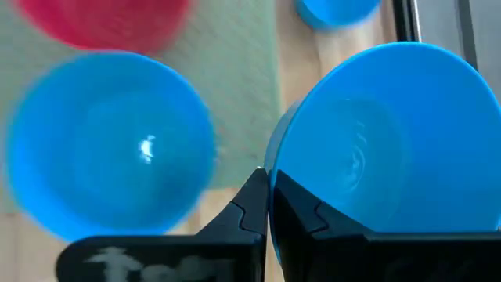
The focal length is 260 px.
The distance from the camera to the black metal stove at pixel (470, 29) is fifty-six inches.
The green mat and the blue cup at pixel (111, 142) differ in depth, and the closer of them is the blue cup.
